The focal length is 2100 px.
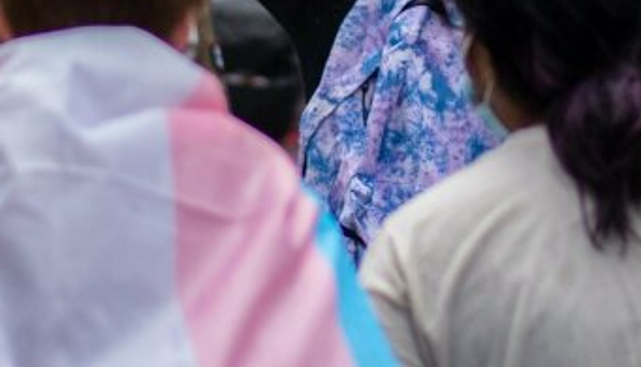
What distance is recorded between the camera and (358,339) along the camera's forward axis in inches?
79.9

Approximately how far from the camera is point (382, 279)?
2.20 m

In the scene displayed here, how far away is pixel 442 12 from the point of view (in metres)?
2.85

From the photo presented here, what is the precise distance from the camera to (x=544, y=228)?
2.18 metres

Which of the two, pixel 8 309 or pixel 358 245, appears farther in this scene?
pixel 358 245

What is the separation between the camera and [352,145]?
291 cm

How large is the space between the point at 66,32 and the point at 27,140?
0.43 feet

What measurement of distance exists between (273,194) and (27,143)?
24 cm

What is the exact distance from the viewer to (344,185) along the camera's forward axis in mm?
2905

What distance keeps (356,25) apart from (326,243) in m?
0.94

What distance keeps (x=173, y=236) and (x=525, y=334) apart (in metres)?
0.39

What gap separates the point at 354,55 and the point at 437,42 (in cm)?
16

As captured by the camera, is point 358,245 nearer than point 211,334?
No

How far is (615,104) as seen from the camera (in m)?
2.15

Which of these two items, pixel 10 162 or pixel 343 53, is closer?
pixel 10 162

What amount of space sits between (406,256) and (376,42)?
2.60 feet

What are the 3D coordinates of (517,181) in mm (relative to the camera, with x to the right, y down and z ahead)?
(206, -2, 2199)

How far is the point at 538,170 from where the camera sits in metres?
2.21

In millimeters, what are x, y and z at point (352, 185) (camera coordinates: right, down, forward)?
(44, 2, 2872)

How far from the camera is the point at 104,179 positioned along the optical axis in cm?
199

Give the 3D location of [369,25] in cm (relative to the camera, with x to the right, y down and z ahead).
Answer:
(7, -22, 295)
